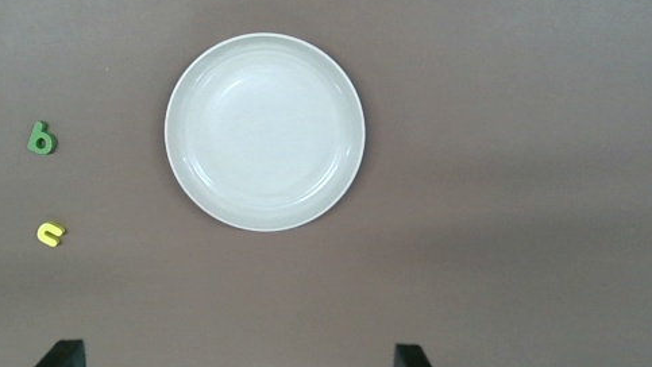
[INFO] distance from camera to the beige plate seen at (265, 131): 54 cm
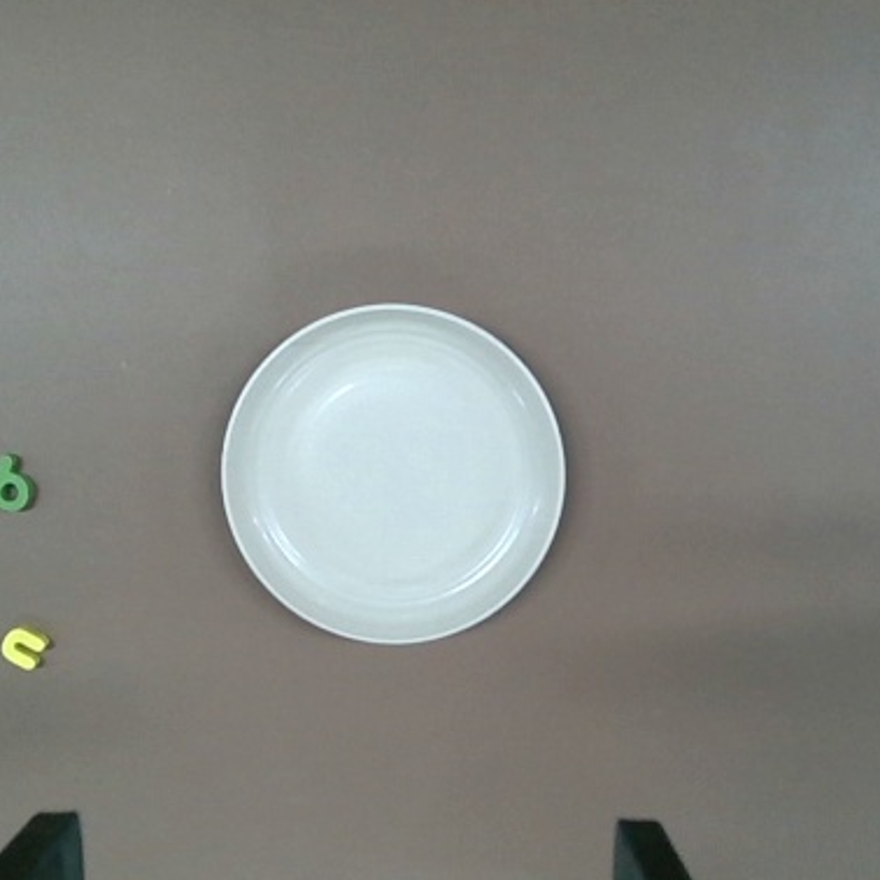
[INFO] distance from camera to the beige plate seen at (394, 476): 54 cm
